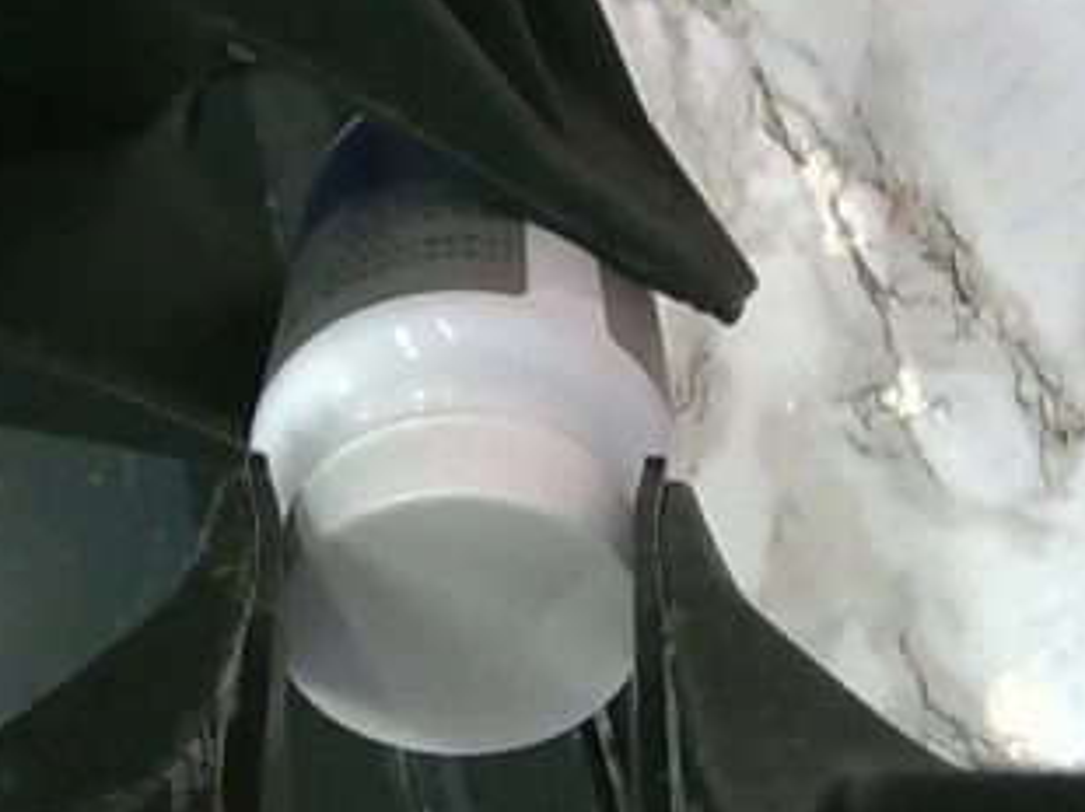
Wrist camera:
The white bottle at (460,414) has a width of 4.4 centimeters.
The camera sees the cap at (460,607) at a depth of 13.9 centimeters.
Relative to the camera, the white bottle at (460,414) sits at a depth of 14.1 centimeters.
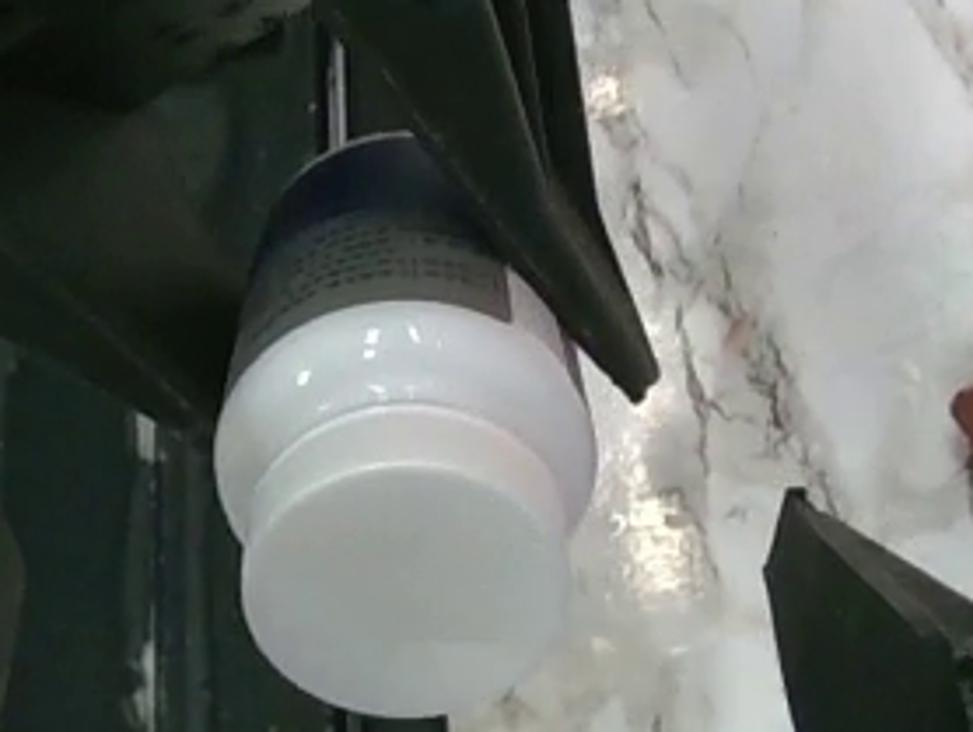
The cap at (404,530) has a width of 3.8 centimeters.
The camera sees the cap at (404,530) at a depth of 15.6 centimeters.
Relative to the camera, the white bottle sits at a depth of 15.2 centimeters.
